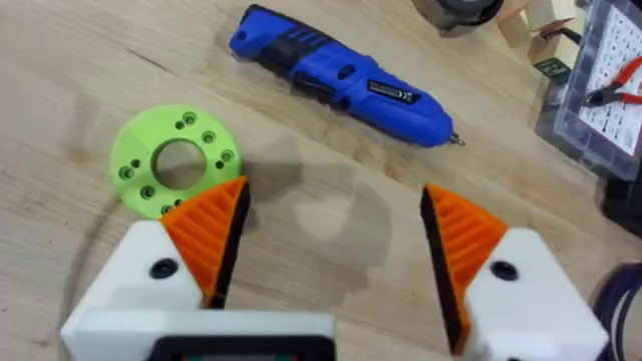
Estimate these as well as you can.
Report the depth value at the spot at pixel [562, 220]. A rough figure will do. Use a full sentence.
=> Relative to the camera, the spot at pixel [562, 220] sits at a depth of 42 centimeters.
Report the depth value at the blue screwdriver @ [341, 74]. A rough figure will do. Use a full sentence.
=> Relative to the camera, the blue screwdriver @ [341, 74] sits at a depth of 29 centimeters.
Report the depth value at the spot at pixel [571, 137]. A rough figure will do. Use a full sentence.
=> Relative to the camera, the spot at pixel [571, 137] sits at a depth of 39 centimeters.
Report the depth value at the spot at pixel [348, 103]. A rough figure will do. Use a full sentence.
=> Relative to the camera, the spot at pixel [348, 103] sits at a depth of 30 centimeters.
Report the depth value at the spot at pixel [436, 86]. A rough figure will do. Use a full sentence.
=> Relative to the camera, the spot at pixel [436, 86] sits at a depth of 37 centimeters.
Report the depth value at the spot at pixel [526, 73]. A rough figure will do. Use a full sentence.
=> Relative to the camera, the spot at pixel [526, 73] sits at a depth of 41 centimeters.
